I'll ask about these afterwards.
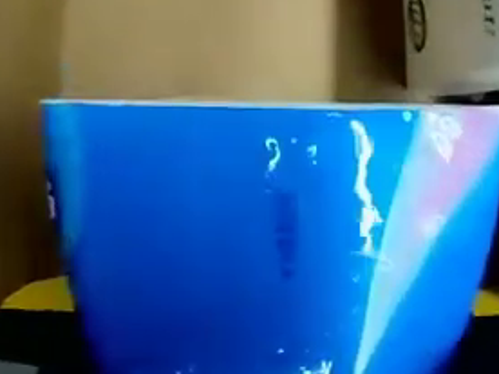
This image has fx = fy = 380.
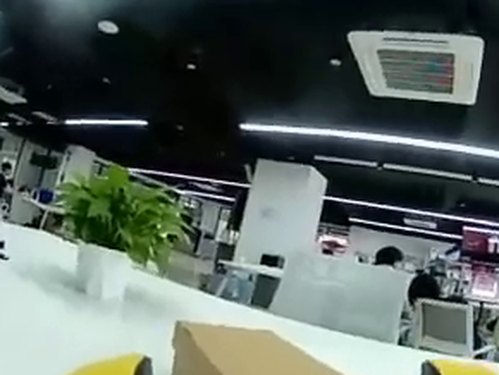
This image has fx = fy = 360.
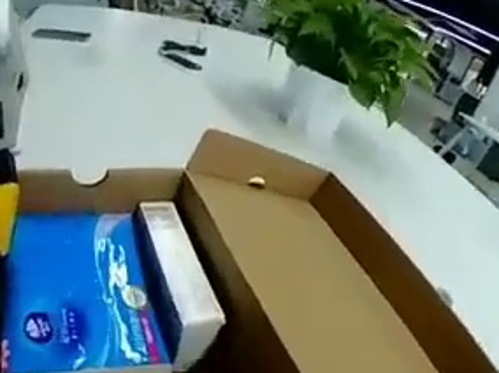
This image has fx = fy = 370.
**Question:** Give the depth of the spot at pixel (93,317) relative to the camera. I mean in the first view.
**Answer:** ~6.9 cm.

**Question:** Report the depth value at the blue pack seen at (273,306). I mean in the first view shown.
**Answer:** ~6.5 cm.

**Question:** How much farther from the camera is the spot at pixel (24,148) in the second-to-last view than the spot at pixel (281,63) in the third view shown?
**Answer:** 370.7 cm.

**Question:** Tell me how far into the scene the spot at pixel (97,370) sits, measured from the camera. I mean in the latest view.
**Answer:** ~16.3 cm.

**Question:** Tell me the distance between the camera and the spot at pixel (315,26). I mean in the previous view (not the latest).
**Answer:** ~259.2 cm.

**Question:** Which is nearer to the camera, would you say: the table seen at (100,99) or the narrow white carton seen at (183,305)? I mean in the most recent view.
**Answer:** The narrow white carton.

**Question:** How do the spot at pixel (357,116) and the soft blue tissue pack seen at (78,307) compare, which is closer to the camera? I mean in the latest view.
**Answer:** The soft blue tissue pack seen at (78,307).

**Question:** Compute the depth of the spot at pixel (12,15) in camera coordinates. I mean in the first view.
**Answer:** ~8.5 cm.

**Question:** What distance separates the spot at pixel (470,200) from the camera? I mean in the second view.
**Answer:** ~501.1 cm.

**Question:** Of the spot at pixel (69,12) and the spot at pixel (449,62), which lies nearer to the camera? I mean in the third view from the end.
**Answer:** The spot at pixel (449,62).

